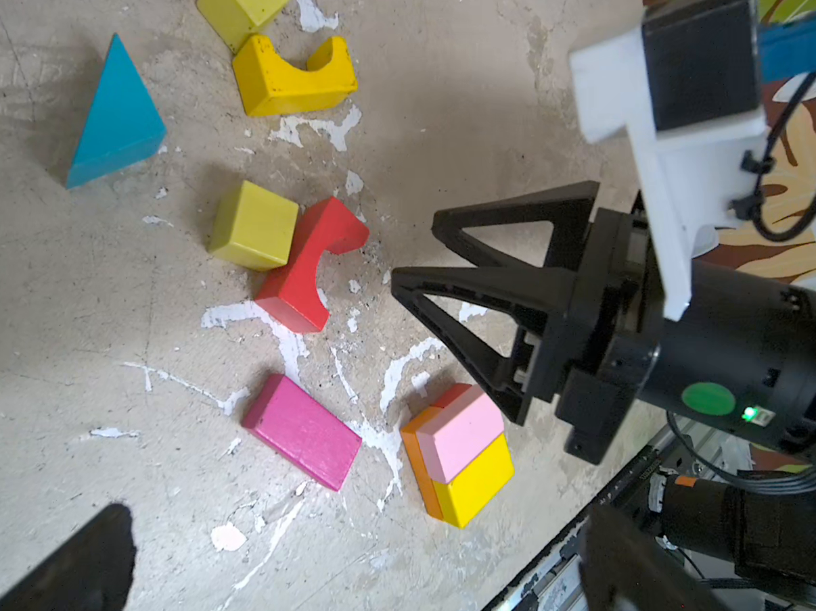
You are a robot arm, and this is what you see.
side-to-side offset of the plain yellow cube at column 241, row 1 from fingertips
[mm] Answer in JSON. Count left as positive.
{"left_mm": 52}

Given the gripper's current pointing direction, how far ahead of the fingertips is the plain yellow cube at column 241, row 1? [mm] Answer in JSON.
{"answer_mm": 188}

From the tips of the fingers, how far forward along the approach axis is the magenta brick at column 286, row 420? [mm] Answer in JSON.
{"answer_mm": 110}

Could you work out how far sideways the hand needs to shift to line up with the magenta brick at column 286, row 420? [mm] Answer in JSON. Count left as positive.
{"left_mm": 33}

